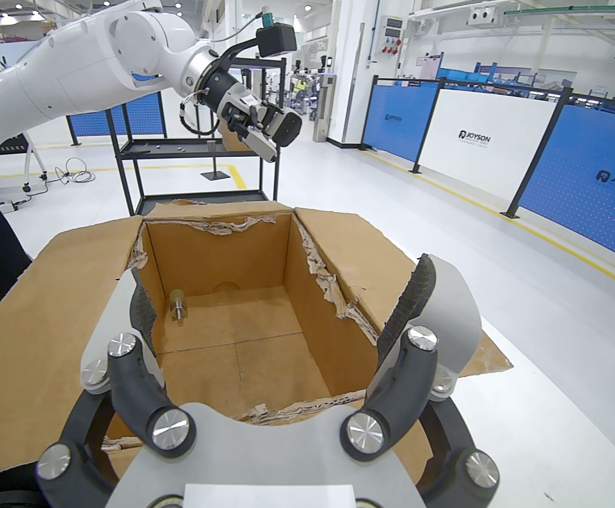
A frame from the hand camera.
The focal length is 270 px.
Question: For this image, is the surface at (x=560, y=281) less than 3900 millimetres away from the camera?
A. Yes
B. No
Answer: A. Yes

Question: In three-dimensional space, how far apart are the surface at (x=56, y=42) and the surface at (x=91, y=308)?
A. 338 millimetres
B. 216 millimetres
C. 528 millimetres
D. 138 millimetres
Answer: A. 338 millimetres

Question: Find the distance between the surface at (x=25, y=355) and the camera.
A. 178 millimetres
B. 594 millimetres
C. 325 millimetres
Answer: A. 178 millimetres

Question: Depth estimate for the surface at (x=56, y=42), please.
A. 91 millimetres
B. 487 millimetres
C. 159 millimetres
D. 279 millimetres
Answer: D. 279 millimetres

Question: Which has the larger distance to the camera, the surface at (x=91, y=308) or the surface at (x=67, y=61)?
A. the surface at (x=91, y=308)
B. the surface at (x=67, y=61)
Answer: B. the surface at (x=67, y=61)

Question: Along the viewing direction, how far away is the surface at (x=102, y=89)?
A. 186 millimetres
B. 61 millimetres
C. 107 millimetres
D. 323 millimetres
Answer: D. 323 millimetres

